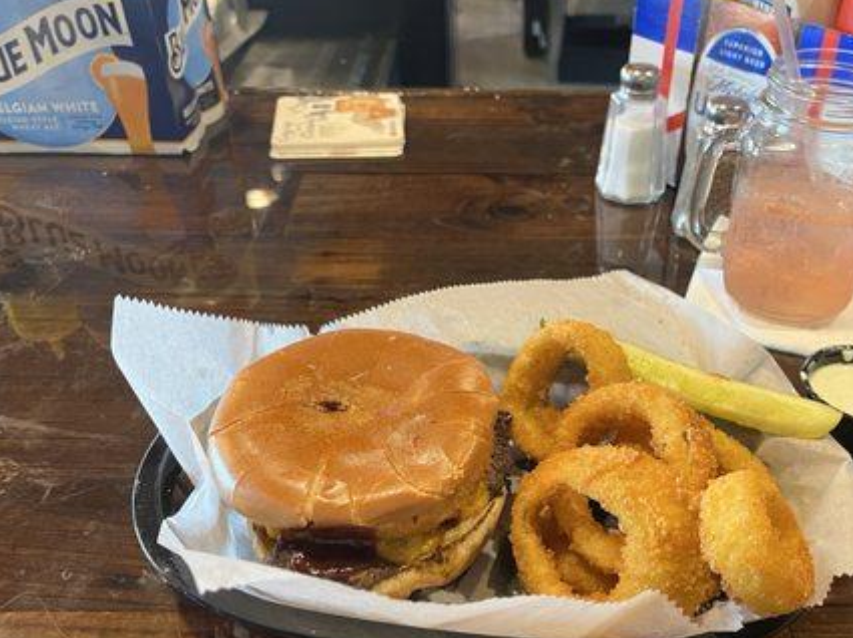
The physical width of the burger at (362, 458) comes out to 10.8 cm.
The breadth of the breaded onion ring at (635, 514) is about 7.6 cm.
